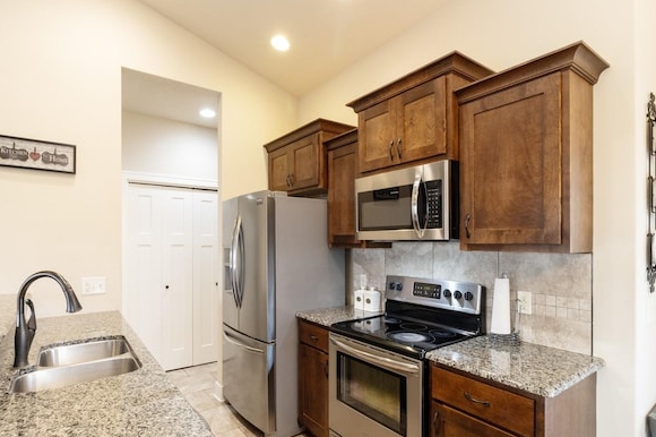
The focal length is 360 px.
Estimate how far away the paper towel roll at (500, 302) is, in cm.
192.0
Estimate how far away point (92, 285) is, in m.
2.643
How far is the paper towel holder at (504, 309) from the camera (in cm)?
195.2
